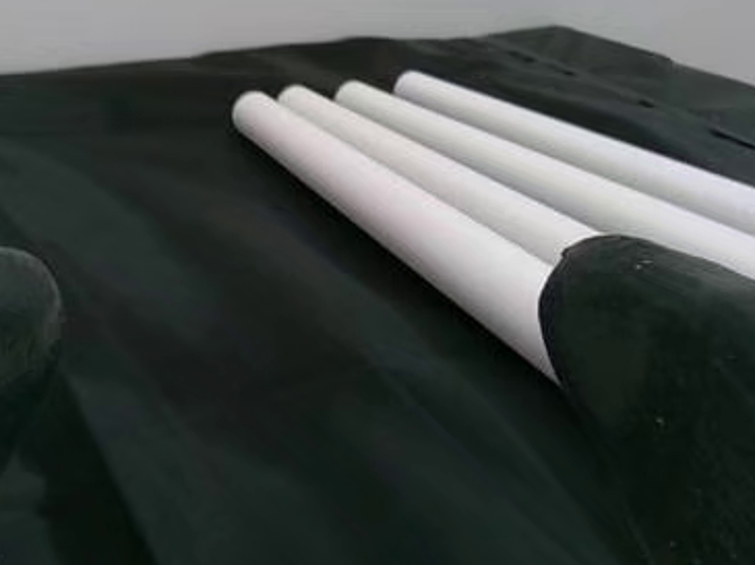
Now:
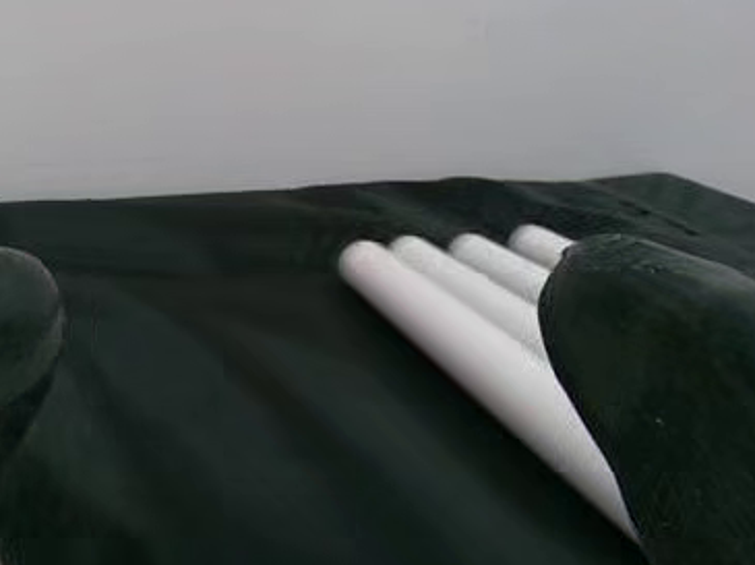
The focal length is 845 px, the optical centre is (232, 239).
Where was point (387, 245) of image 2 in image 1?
[276, 96]
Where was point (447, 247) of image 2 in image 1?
[334, 95]
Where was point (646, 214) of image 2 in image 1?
[530, 61]
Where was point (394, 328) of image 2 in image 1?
[280, 166]
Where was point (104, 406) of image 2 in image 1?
[9, 239]
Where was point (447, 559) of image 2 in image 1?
[302, 333]
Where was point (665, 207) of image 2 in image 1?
[548, 54]
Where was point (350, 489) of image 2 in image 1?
[224, 288]
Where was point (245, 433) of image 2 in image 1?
[135, 253]
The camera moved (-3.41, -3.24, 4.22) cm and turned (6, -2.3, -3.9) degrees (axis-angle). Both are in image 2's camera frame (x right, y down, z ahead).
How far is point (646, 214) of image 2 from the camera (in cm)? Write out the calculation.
Match in image 1: (530, 61)
Lens distortion: small
With the camera's turn undone = (530, 61) rotated by (-6, 2.3, 3.9) degrees = (572, 171)
Disparity in x = 572 - 646 = -74 px
Pixels from centre = 572 - 232 = 340 px
Depth = (focal length × move right - pixels from centre × move ahead) / disparity = (845 × (-3.41) - 340 × 4.22) / (-74) = (-2881.45 - 1434.8) / (-74) = -4316.25 / (-74) = 58.3 cm
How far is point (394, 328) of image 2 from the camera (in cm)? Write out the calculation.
Match in image 1: (280, 166)
Lens distortion: small
With the camera's turn undone = (280, 166) rotated by (-6, 2.3, 3.9) degrees = (316, 259)
Disparity in x = 316 - 394 = -78 px
Pixels from centre = 316 - 232 = 84 px
Depth = (focal length × move right - pixels from centre × move ahead) / disparity = (845 × (-3.41) - 84 × 4.22) / (-78) = (-2881.45 - 354.48) / (-78) = -3235.93 / (-78) = 41.5 cm
